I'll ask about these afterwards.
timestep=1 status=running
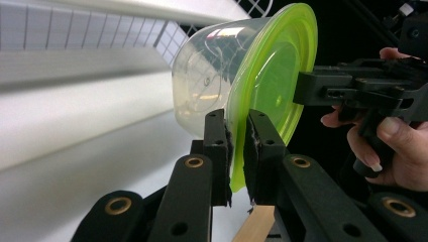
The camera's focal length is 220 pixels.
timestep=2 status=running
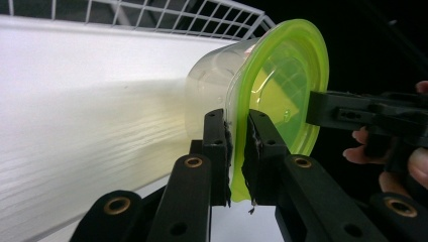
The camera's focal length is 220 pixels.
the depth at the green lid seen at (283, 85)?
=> 14 centimeters.
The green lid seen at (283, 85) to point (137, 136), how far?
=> 11 centimeters.
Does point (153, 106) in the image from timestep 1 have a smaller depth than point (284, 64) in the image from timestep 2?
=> No.
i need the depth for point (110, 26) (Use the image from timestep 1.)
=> 43 centimeters.
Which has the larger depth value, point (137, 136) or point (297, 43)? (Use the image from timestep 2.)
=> Point (137, 136).
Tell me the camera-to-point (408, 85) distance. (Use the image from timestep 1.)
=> 16 centimeters.
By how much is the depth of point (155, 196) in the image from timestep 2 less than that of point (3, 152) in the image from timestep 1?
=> 15 centimeters.
